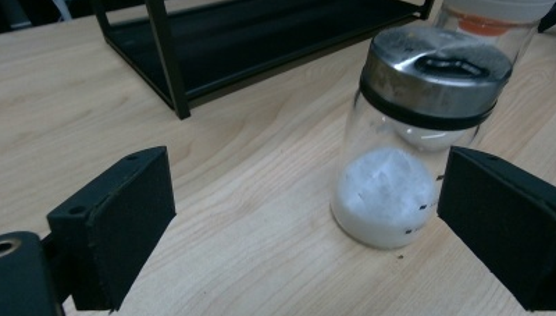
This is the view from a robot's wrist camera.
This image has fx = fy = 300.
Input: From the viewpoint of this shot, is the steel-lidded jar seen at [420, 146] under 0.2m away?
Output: yes
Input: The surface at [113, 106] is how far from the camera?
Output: 0.236m
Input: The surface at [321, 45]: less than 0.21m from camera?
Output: no
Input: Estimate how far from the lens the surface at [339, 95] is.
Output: 0.261m
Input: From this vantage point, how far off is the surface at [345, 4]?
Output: 0.430m
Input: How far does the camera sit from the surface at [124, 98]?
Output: 0.245m
